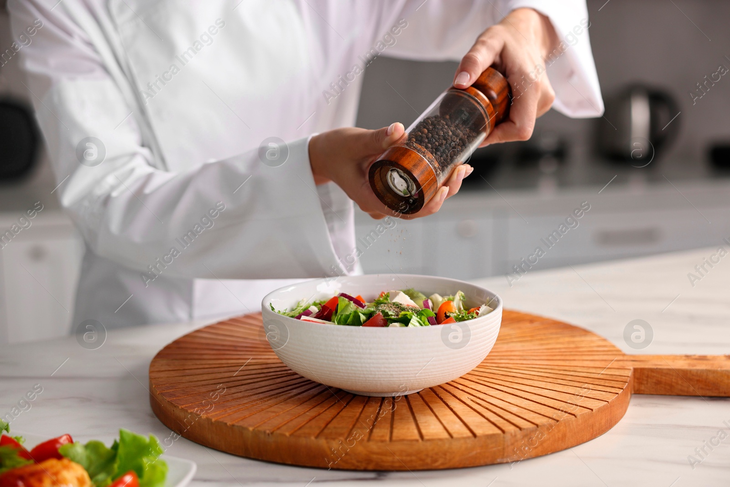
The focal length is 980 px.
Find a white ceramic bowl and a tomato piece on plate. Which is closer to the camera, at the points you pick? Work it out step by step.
White ceramic bowl: at (379, 346), depth ≈ 73.7 cm
Tomato piece on plate: at (50, 448), depth ≈ 65.1 cm
Depths: 65.1 < 73.7
Closer: tomato piece on plate
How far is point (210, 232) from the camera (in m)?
0.97
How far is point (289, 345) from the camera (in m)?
0.76
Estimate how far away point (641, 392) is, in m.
0.85
